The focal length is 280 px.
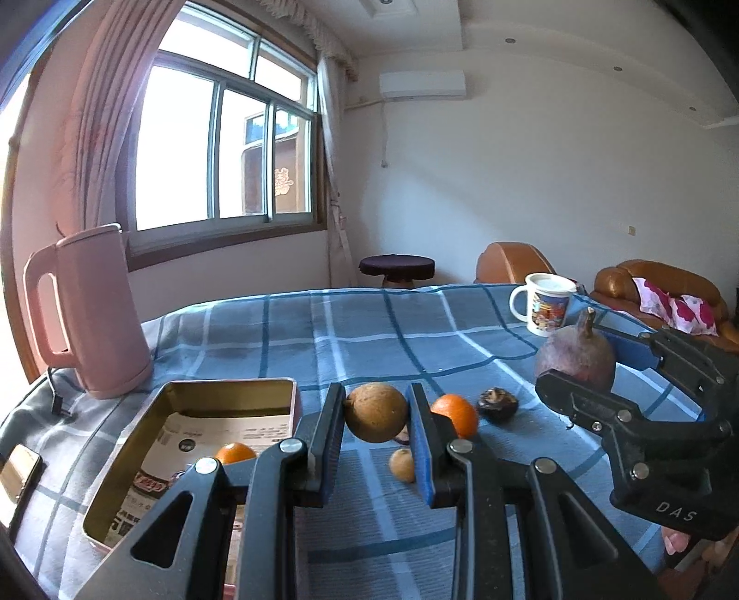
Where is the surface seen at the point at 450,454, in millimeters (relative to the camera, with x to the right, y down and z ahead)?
(23, 40, 75)

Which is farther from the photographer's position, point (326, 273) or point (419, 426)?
point (326, 273)

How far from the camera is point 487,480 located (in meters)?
0.062

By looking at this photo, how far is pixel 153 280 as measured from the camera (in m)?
0.934

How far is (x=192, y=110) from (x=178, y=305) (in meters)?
1.038

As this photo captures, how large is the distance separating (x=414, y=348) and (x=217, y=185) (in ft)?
4.775

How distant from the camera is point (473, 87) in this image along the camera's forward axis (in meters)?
1.859

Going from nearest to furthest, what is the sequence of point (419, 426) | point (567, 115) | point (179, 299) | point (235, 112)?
point (419, 426) → point (179, 299) → point (235, 112) → point (567, 115)

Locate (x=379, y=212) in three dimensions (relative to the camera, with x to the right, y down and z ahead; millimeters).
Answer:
(71, -1014, 2582)

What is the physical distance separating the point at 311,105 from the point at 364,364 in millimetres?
2577

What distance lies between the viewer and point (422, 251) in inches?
102.34

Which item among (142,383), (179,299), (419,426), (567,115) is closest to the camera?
(419,426)

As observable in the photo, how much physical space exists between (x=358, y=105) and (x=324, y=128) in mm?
563

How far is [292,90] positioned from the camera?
5.867 feet

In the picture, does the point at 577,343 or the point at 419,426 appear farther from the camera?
the point at 577,343

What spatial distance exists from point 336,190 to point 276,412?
7.930 ft

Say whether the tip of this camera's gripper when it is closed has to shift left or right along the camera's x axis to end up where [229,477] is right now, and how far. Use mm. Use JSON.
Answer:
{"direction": "left", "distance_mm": 41}

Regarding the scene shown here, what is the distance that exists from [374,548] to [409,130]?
111.13 inches

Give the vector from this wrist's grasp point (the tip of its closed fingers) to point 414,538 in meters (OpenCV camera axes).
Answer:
(0.029, 0.112, 0.016)

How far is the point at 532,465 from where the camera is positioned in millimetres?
65

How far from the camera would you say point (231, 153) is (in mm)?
1351

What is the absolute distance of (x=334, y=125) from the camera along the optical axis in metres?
2.012

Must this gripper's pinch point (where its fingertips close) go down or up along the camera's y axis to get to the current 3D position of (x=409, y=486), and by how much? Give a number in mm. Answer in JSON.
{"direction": "down", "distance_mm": 96}

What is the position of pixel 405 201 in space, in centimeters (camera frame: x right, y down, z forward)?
(31.4, -109.2, 247.8)

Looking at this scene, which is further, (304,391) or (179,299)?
(179,299)

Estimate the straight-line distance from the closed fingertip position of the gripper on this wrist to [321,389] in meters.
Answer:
0.209

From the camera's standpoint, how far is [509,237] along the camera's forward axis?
7.538 ft
